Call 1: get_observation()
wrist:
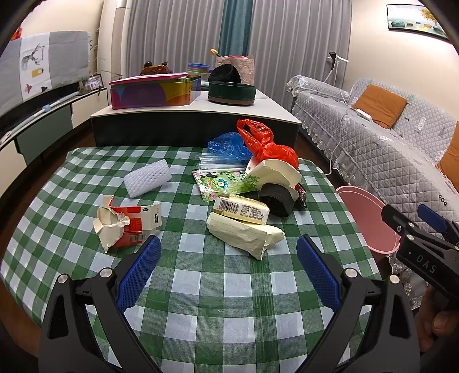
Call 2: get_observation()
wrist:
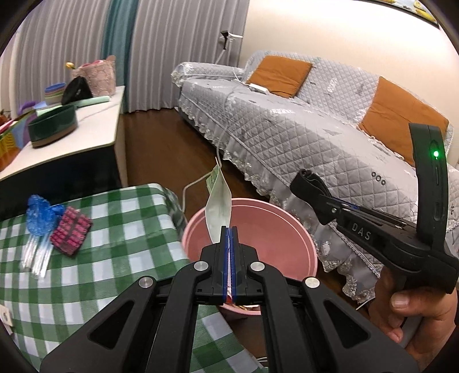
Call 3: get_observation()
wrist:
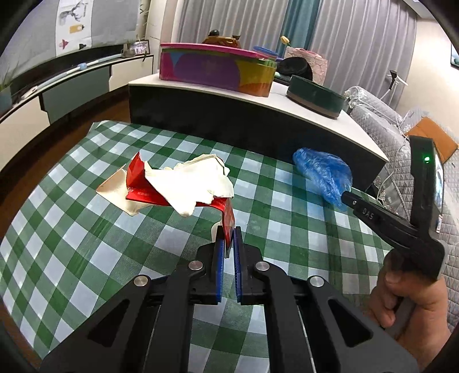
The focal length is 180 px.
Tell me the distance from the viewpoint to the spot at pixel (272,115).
281 mm
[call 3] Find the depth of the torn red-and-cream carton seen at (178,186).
86 mm
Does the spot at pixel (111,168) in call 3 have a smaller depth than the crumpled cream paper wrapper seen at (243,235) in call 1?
nope
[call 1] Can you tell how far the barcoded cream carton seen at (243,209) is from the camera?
232 mm
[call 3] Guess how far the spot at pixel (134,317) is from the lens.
38 mm
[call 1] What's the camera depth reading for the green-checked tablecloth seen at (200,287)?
179 mm
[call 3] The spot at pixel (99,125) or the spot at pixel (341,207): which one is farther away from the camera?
the spot at pixel (99,125)
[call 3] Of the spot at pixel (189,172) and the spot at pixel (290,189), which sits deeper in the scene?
the spot at pixel (290,189)
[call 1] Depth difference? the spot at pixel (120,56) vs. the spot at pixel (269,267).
1031 mm
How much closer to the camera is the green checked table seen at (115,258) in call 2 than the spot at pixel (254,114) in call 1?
204 mm
